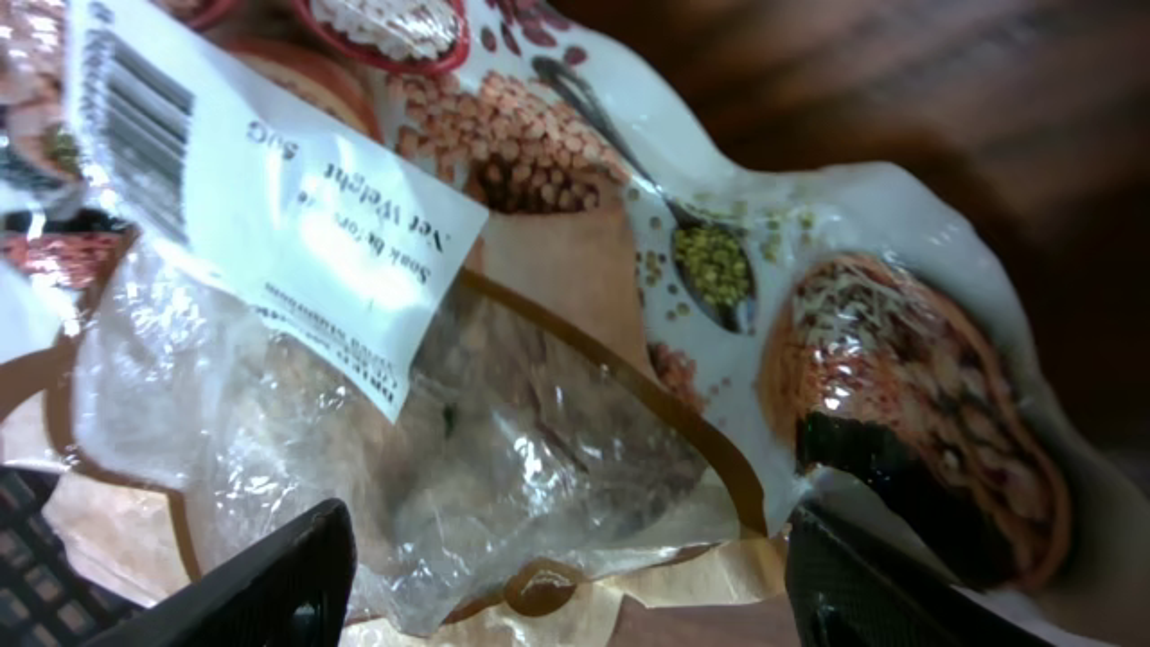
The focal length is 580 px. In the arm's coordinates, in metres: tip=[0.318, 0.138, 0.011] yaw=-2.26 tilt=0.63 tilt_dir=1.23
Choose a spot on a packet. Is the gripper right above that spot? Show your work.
Packet: pixel (800, 293)
Going straight down, the gripper lands at: (588, 510)
Error right in the image: about 0.021 m
Error up in the image: about 0.042 m
Image right, in the arm's axes = (cos(yaw), sin(yaw)) = (cos(-2.26), sin(-2.26)) = (-0.636, -0.772)
Image up, in the arm's axes = (-sin(yaw), cos(yaw)) = (0.772, -0.636)
Move = error right * image right + error up * image up = 0.021 * (-0.636, -0.772) + 0.042 * (0.772, -0.636) = (0.019, -0.043) m
Goal = tip + move = (0.318, 0.138) + (0.019, -0.043) = (0.337, 0.095) m
Distance to move = sqrt(0.019^2 + (-0.043)^2) = 0.047 m
Lined up (within 0.02 m)? 0.047 >= 0.02, so no
